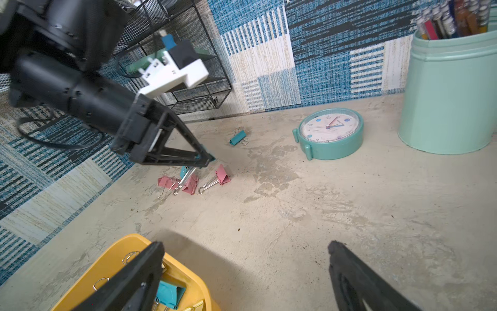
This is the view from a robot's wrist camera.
- From the wrist camera view, is the loose teal clip near column 238, row 138 on the gripper's left side?
- yes
- How far forward until the jaws are level with the loose teal clip near column 238, row 138? Report lengths in cm. Roughly is fine.
- About 43 cm.
